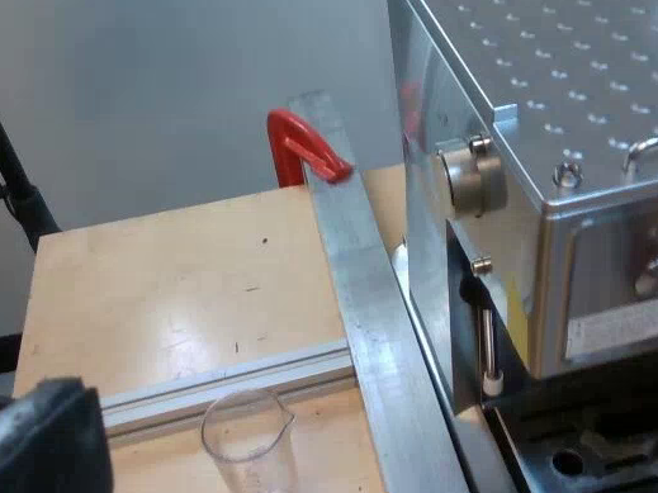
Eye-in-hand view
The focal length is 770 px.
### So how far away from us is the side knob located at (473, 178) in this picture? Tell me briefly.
Maybe 33.8 centimetres.

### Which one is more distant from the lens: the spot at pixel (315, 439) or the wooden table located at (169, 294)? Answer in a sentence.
I'd go with the wooden table located at (169, 294).

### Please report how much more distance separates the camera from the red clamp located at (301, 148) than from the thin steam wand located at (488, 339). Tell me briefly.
30.2 centimetres more distance.

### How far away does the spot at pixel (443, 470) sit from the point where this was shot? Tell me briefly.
49.7 centimetres.

